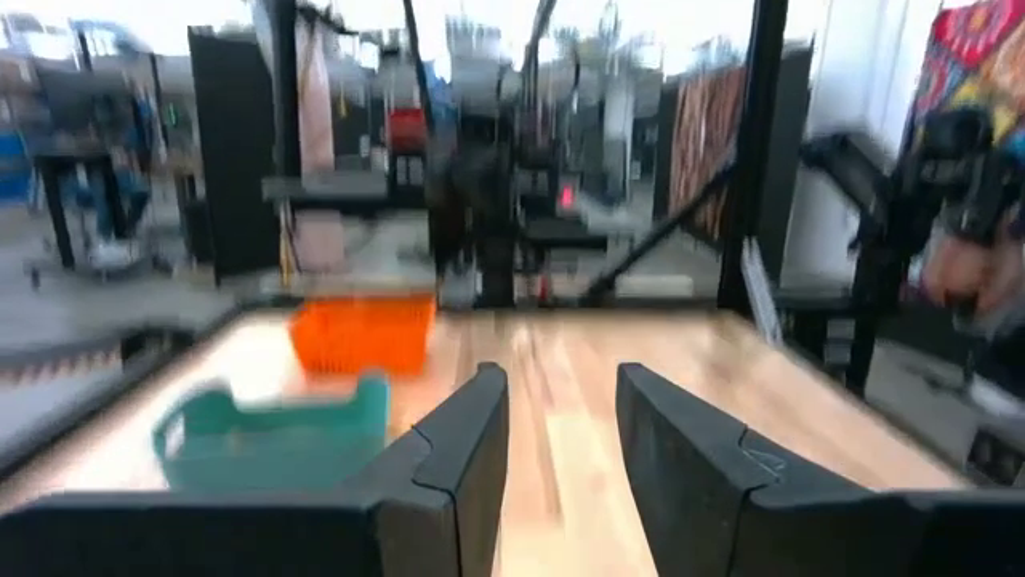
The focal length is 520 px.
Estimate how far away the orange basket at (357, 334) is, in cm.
53.9
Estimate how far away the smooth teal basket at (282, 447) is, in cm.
33.3
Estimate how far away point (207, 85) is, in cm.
336.3
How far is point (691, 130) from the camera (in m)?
4.022
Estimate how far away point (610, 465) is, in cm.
41.6
